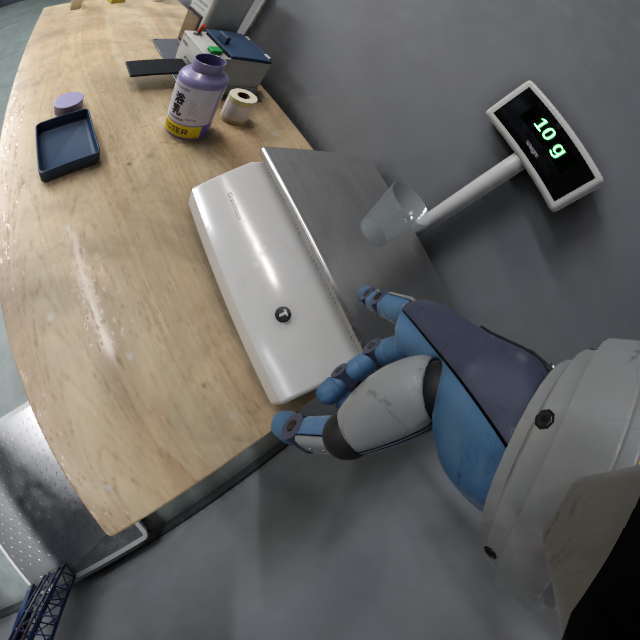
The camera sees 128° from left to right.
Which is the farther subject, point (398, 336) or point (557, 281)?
point (557, 281)

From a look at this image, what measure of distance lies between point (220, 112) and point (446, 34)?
0.46m

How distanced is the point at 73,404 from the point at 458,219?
0.61m

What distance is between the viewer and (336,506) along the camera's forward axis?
55.8 cm

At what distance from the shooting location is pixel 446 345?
0.258ft

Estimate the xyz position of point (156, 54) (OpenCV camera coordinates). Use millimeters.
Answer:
(-413, -670, 408)

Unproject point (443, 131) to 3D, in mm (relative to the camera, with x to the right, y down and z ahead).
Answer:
(211, -322, 381)

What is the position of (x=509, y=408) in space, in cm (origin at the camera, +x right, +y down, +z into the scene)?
(4.1, 1.9, 5.0)

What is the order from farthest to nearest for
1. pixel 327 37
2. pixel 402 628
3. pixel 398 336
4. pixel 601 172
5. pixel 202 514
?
pixel 202 514
pixel 327 37
pixel 601 172
pixel 402 628
pixel 398 336

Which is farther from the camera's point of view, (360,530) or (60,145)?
(360,530)

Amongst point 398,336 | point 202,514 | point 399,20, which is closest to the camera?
point 398,336

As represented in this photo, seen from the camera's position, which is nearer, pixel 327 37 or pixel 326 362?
pixel 326 362

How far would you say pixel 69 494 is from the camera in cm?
54.0

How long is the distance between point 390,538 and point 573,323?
19.08 inches

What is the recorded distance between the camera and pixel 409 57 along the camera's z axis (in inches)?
13.37

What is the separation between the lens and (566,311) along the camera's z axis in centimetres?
35.5

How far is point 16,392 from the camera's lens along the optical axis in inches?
24.82

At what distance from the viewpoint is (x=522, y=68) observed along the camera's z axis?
0.760 feet

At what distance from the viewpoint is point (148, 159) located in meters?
0.34

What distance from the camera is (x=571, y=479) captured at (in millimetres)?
25

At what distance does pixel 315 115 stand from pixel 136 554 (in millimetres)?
1458

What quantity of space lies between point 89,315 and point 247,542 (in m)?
0.64

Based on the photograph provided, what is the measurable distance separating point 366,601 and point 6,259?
2.187ft
